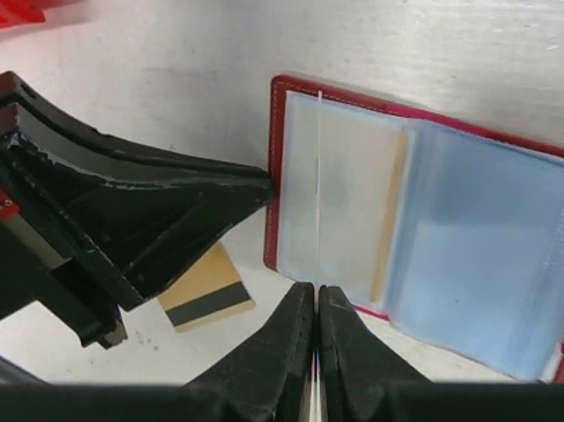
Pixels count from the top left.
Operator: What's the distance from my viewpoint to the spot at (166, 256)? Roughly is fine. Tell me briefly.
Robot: 248 mm or so.
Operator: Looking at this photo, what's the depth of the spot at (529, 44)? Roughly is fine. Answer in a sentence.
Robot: It's 181 mm away.
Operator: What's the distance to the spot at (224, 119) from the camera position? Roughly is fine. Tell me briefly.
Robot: Estimated at 277 mm.
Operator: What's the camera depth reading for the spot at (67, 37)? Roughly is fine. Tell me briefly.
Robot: Around 327 mm.
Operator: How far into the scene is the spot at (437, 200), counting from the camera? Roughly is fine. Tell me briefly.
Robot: Around 214 mm.
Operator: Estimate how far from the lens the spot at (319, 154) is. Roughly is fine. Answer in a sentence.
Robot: The depth is 247 mm.
